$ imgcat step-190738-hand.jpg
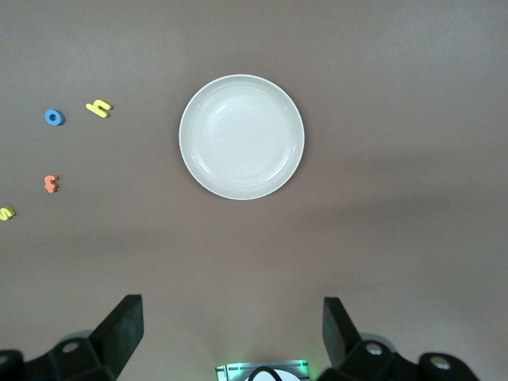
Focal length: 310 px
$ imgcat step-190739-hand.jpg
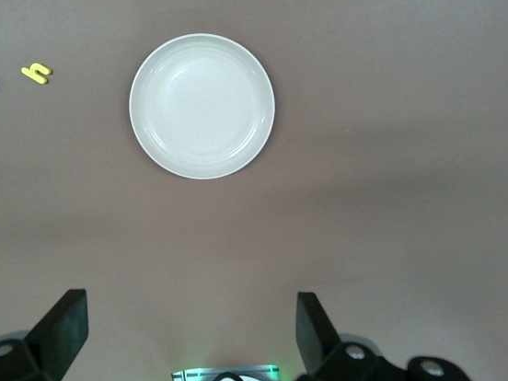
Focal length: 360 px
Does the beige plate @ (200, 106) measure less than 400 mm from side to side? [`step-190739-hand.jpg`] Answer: yes
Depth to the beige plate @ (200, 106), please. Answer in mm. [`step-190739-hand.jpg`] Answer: approximately 505 mm
